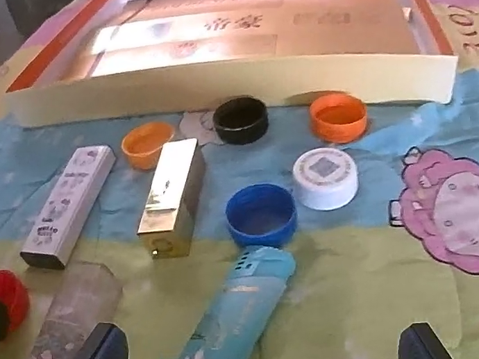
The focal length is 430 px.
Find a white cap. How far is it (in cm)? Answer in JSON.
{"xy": [326, 177], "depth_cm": 19.1}
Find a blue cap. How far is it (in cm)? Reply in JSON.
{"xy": [260, 212], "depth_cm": 19.0}
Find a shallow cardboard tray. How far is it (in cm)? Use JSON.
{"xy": [246, 89], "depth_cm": 24.4}
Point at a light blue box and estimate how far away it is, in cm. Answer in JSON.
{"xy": [222, 340], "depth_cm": 14.7}
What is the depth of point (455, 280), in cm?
16.2
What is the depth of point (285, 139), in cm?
22.9
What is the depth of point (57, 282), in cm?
18.7
